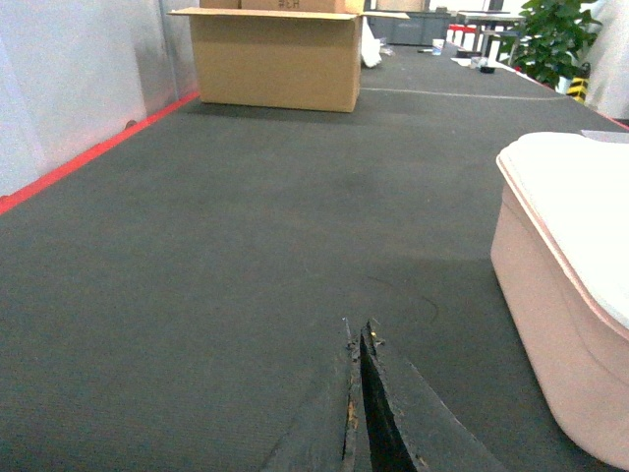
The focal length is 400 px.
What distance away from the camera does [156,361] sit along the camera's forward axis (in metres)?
0.368

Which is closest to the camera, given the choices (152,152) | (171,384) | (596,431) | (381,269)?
(596,431)

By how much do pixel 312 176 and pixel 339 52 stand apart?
1.608ft

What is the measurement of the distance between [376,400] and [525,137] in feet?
1.360

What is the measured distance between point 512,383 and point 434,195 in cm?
40.0

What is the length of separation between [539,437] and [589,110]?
1.319m

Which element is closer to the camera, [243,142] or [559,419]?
[559,419]

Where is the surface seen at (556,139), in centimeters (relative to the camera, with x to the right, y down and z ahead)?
(24.4, -11.0, 41.0)

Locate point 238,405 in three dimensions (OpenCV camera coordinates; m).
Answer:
(-0.071, 0.135, 0.332)

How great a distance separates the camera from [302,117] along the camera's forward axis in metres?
1.090

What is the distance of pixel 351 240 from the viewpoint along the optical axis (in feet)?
1.814

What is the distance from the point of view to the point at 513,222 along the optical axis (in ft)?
1.328

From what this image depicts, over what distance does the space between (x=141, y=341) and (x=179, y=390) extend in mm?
76

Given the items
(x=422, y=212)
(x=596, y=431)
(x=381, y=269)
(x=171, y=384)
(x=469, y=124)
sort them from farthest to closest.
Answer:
(x=469, y=124), (x=422, y=212), (x=381, y=269), (x=171, y=384), (x=596, y=431)

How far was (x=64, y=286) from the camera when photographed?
17.88 inches

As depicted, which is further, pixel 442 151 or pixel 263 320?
pixel 442 151

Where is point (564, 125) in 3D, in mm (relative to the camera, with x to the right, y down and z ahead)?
(682, -337, 1107)

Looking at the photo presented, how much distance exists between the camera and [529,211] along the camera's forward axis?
336 mm

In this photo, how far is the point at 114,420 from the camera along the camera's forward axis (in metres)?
0.320

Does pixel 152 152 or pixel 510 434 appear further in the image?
pixel 152 152

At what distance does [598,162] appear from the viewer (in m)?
0.368

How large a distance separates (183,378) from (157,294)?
5.03 inches

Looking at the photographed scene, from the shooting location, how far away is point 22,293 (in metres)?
0.442
